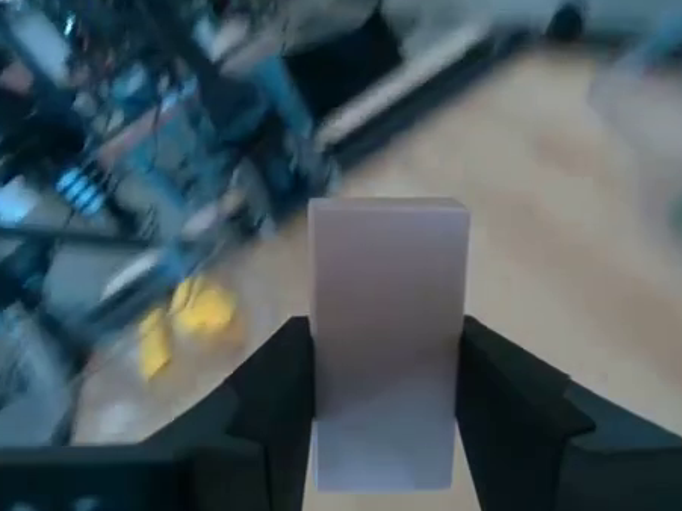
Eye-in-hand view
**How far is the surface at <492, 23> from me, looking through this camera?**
652 millimetres

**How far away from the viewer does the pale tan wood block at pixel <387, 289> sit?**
89 millimetres

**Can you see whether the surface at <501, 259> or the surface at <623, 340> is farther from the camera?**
the surface at <501, 259>

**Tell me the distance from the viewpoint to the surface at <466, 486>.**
269 millimetres

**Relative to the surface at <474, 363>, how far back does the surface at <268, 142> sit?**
523 millimetres

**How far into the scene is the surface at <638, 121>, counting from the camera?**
405 millimetres

